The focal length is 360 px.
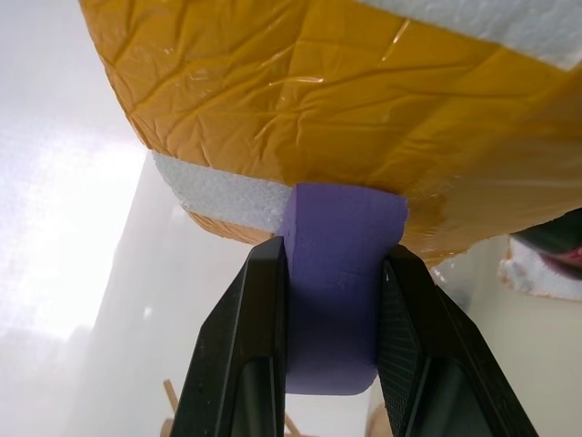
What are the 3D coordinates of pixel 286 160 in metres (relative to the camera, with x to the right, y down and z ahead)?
(-0.001, -0.013, 0.077)

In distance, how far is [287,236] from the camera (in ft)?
0.283

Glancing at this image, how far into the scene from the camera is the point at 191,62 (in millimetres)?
62

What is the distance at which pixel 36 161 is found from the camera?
55.2cm

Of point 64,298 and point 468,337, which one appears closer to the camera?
point 468,337

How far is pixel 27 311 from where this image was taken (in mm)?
546

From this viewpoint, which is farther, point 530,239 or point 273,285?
point 530,239

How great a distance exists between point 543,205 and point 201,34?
0.260ft

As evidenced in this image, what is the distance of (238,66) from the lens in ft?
0.201

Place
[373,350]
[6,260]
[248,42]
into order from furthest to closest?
[6,260], [373,350], [248,42]

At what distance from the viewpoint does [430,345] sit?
60 mm

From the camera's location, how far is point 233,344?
61 millimetres

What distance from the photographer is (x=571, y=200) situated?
2.99 inches

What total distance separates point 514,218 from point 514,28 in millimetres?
53

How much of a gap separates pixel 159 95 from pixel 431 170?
0.182 ft

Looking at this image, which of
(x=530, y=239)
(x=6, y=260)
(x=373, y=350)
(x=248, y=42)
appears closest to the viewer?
(x=248, y=42)

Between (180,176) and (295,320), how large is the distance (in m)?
0.049

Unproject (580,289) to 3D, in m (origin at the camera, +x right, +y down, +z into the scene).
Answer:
(0.171, 0.040, 0.208)

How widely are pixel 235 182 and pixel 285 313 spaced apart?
3.6 centimetres

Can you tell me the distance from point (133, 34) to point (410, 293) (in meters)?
0.069

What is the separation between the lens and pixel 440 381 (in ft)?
0.198

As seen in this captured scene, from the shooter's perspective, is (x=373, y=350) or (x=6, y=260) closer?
(x=373, y=350)

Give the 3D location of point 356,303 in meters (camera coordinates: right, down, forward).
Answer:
(0.015, 0.018, 0.079)
